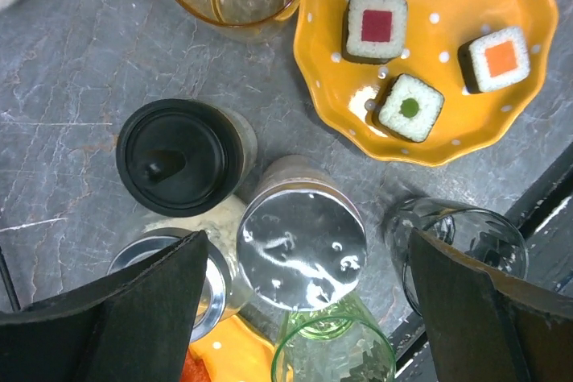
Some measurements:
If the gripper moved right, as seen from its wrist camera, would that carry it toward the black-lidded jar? no
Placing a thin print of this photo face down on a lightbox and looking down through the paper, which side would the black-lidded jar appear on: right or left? right
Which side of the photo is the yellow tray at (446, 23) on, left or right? right
